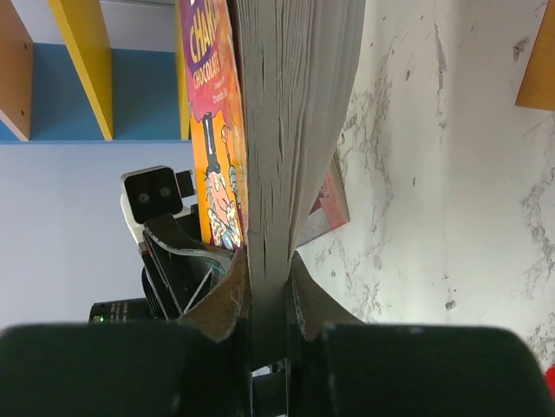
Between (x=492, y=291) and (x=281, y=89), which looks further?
(x=492, y=291)

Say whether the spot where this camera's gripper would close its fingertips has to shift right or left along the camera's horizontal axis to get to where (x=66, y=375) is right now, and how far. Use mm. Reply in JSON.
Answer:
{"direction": "left", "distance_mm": 18}

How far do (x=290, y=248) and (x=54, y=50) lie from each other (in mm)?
720

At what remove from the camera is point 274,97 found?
9.1cm

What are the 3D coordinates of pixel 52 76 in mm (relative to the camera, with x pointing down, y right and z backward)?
(-239, -401, -602)

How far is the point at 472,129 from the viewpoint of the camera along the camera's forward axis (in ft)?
0.65

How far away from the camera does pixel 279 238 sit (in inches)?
4.14

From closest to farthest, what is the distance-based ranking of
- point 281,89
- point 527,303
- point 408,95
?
1. point 281,89
2. point 527,303
3. point 408,95

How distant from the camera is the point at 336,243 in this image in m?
0.38

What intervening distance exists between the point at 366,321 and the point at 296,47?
0.961ft

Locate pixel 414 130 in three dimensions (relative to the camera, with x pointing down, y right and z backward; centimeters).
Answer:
(-5.7, 10.1, -24.7)

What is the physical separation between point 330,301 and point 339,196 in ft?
0.88

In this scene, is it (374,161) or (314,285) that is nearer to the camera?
(314,285)

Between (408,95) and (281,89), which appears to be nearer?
(281,89)

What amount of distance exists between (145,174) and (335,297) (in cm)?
24.5

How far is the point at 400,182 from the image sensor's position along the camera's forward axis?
0.27 m

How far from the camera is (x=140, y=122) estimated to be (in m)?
0.63

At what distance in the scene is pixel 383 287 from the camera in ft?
0.97

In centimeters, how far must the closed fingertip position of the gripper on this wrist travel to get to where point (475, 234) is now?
13.3

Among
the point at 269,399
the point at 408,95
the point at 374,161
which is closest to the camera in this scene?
the point at 408,95

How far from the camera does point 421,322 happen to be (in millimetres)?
253

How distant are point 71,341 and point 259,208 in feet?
0.23

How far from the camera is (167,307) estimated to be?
234 mm

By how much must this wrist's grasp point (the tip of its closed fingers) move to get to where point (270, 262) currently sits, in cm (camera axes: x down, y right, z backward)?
(-0.4, 0.0, 4.4)

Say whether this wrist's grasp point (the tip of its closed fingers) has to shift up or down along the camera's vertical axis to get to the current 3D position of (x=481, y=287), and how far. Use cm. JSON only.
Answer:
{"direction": "down", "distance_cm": 2.6}

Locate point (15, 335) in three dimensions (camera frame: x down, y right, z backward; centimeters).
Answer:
(1.3, -2.7, -3.4)

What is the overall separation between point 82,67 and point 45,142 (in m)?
0.23
